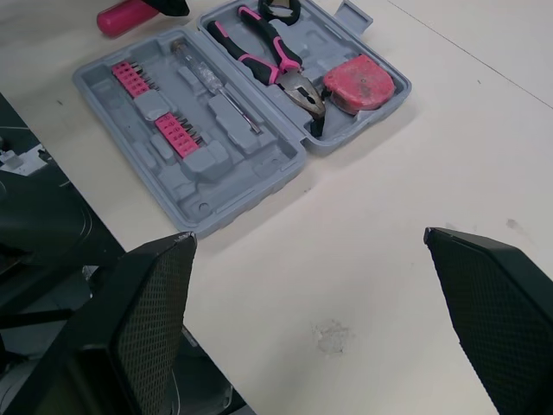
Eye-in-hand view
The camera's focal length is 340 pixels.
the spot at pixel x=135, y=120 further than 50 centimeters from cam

No.

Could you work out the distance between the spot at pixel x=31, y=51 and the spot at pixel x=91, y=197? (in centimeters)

20.1 centimeters.

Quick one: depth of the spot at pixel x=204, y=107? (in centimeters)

31.2 centimeters.

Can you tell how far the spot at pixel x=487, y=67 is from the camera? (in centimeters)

37.9 centimeters.

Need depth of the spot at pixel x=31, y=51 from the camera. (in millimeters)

353 millimeters.

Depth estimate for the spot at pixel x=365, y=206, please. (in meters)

0.291 meters.

